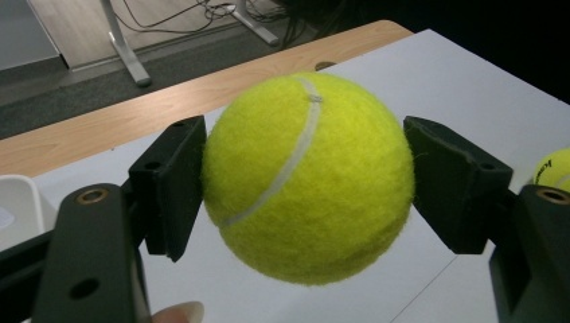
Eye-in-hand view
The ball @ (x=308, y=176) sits 6 centimetres from the camera.
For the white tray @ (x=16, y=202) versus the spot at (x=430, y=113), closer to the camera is the white tray @ (x=16, y=202).
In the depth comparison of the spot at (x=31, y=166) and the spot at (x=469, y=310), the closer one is the spot at (x=469, y=310).
